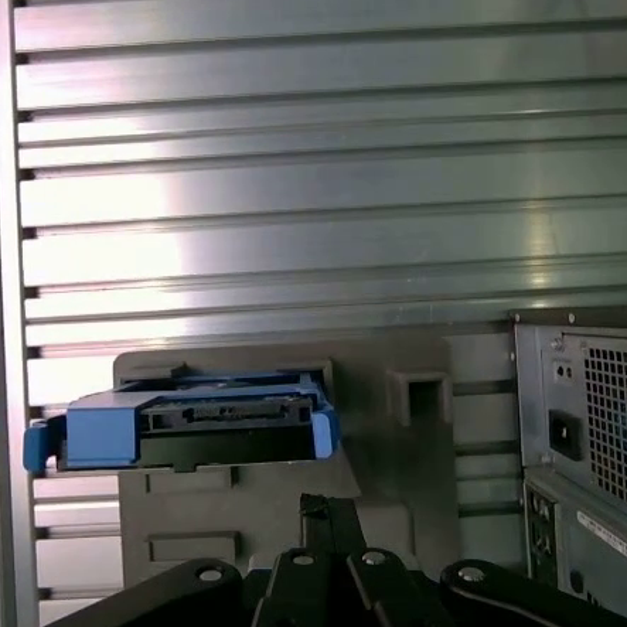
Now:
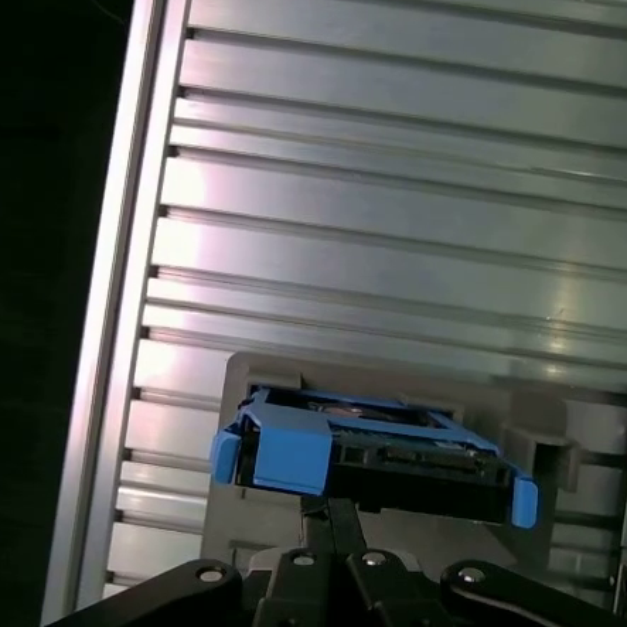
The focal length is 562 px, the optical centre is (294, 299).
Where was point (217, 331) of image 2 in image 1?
[102, 338]
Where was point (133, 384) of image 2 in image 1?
[29, 403]
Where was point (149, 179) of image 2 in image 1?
[7, 205]
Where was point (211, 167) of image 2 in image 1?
[68, 182]
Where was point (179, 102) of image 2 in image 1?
[21, 127]
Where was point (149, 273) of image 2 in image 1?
[25, 295]
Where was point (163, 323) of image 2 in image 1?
[48, 340]
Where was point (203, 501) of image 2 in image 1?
[115, 503]
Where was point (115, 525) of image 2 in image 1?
[38, 542]
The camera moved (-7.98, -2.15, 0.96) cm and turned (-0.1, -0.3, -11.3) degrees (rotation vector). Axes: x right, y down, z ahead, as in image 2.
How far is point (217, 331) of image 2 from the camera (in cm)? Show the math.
Same point in image 1: (102, 338)
Lens distortion: small
Corrected for the turn = (102, 338) rotated by (0.1, 0.3, 11.3) degrees = (101, 299)
Parallax in x = 101 - 217 = -116 px
Pixels from centre = 101 - 294 = -193 px
Depth = (focal length * move right - pixels from centre * move ahead) / parallax = (562 * (-7.98) - (-193) * 0.96) / (-116) = (-4484.76 - (-185.28)) / (-116) = -4299.48 / (-116) = 37.1 cm
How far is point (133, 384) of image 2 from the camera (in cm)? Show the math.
Same point in image 1: (29, 403)
Lens distortion: small
Corrected for the turn = (29, 403) rotated by (0.1, 0.3, 11.3) degrees = (18, 348)
Parallax in x = 18 - 133 = -115 px
Pixels from centre = 18 - 294 = -276 px
Depth = (focal length * move right - pixels from centre * move ahead) / parallax = (562 * (-7.98) - (-276) * 0.96) / (-115) = (-4484.76 - (-264.96)) / (-115) = -4219.8 / (-115) = 36.7 cm
